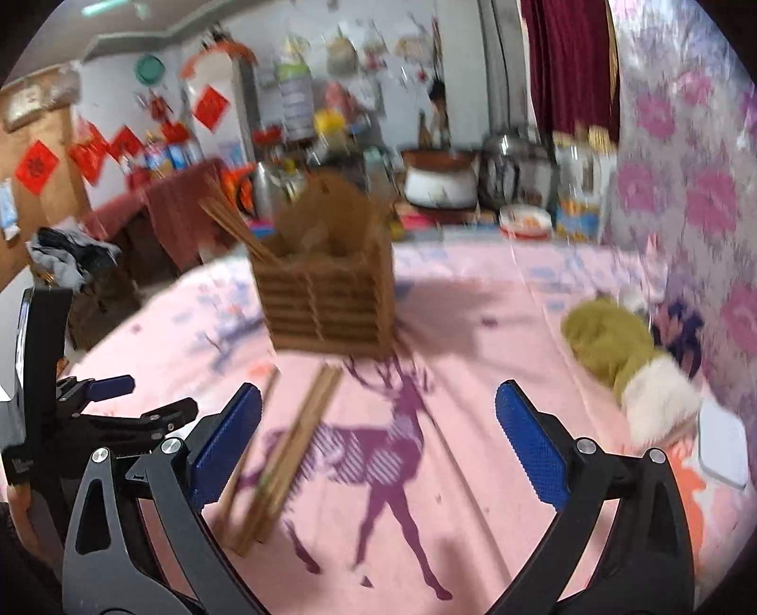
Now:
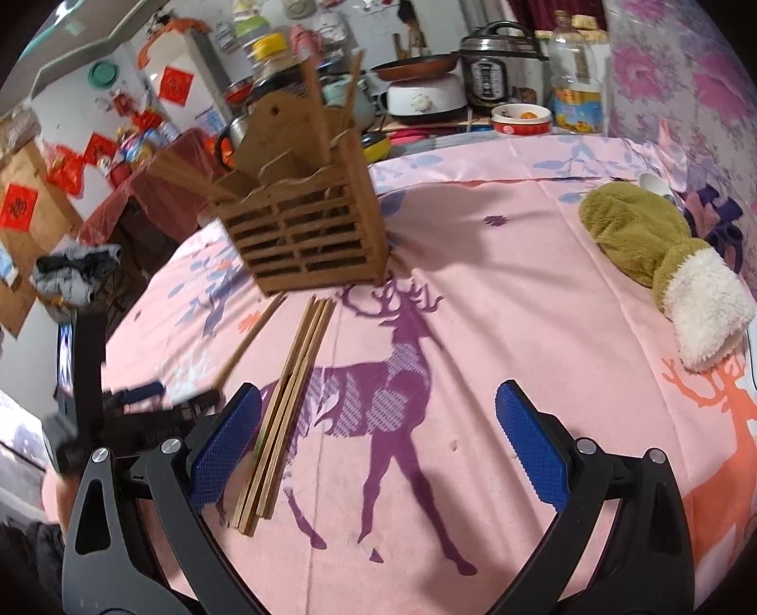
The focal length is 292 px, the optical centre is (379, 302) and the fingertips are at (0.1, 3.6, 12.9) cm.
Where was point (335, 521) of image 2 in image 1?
[331, 551]
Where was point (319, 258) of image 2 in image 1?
[335, 329]
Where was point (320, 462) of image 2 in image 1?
[321, 502]
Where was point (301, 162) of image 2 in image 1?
[335, 242]
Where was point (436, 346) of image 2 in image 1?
[430, 420]
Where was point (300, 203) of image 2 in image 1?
[331, 279]
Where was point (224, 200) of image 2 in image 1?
[263, 256]
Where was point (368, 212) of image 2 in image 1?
[387, 301]
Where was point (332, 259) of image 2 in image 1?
[348, 333]
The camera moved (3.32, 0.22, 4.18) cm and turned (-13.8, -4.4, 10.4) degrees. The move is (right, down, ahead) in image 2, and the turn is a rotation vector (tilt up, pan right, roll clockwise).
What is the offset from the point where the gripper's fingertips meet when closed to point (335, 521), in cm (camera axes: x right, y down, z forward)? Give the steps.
In image 1: (331, 551)
Lens distortion: too large to triangulate
Depth ≈ 13.2 cm
Right of the camera ≈ -2.5 cm
Down from the camera ≈ 12.6 cm
Offset = (right, down, depth) − fingertips = (-2.5, 12.6, 13.2) − (0.1, 3.6, 12.9) = (-2.6, 9.0, 0.3) cm
Would closing now pinch that exact spot? no
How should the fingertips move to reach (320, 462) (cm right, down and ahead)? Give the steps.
In image 1: (321, 502)
Lens distortion: too large to triangulate
Depth ≈ 16.2 cm
Right of the camera ≈ -3.7 cm
Down from the camera ≈ 10.1 cm
Offset = (right, down, depth) − fingertips = (-3.7, 10.1, 16.2) − (0.1, 3.6, 12.9) = (-3.8, 6.5, 3.3) cm
Would closing now pinch that exact spot? no
